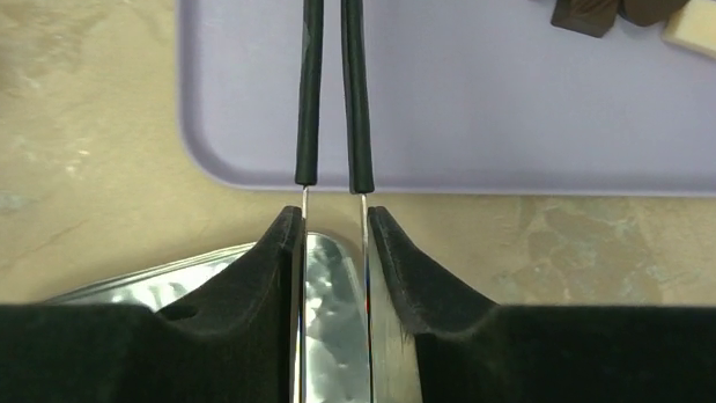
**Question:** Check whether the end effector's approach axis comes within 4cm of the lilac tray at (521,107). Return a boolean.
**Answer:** false

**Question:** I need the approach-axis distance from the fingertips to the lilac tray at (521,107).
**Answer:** 3.8in

